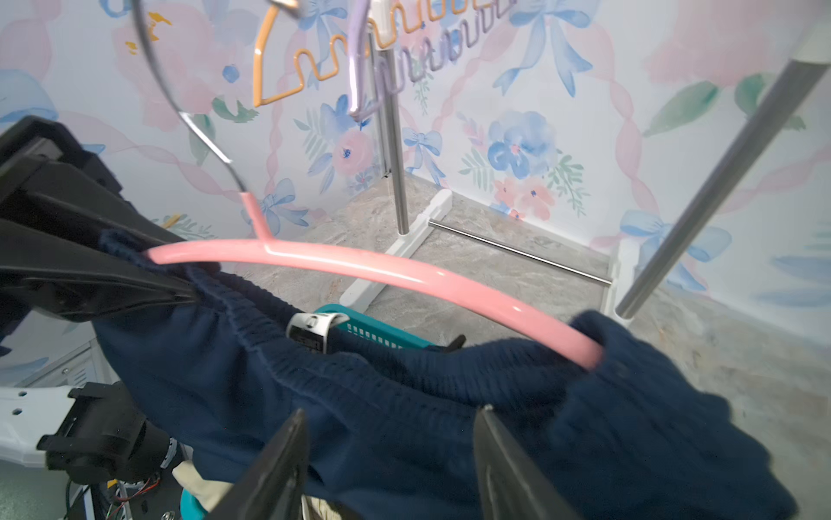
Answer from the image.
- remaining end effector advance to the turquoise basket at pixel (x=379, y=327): 0.259 metres
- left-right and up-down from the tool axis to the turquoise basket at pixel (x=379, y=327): Left by 0.028 metres, down by 0.170 metres
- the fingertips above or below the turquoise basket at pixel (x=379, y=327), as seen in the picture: Below
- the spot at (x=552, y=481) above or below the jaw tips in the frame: Below
